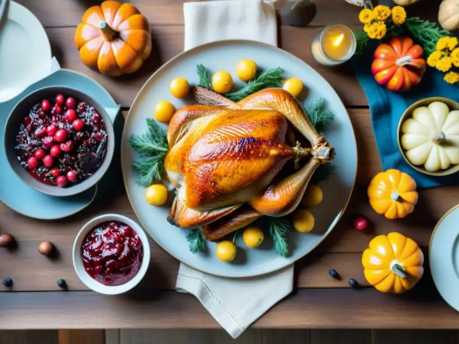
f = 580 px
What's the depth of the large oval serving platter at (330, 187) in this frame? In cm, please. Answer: I'd estimate 99.0 centimeters.
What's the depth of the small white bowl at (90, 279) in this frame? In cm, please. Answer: I'd estimate 93.4 centimeters.
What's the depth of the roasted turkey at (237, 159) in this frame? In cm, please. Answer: I'd estimate 84.7 centimeters.
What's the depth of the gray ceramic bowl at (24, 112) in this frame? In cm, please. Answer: I'd estimate 91.2 centimeters.
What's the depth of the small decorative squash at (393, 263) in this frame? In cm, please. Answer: I'd estimate 94.5 centimeters.
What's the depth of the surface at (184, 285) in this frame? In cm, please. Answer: I'd estimate 99.0 centimeters.
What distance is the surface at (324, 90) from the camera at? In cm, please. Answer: 98.6 centimeters, roughly.
